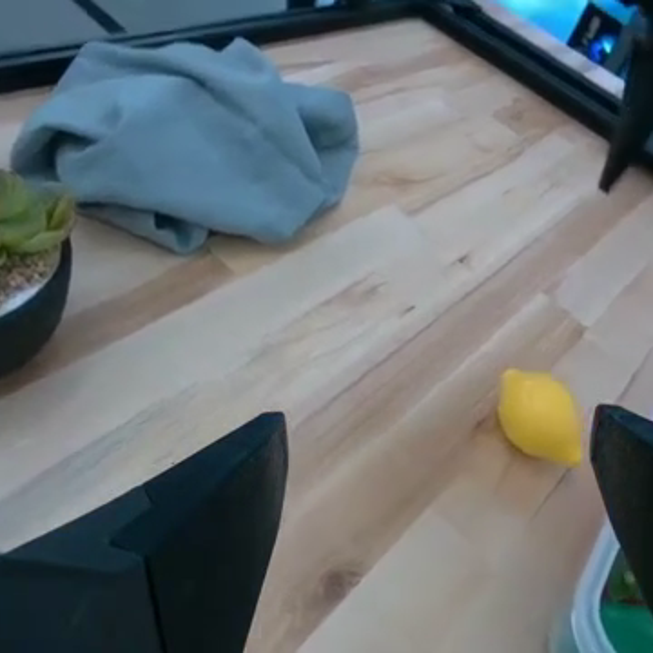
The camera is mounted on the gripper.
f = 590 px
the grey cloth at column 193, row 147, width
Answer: 20.2 centimetres.
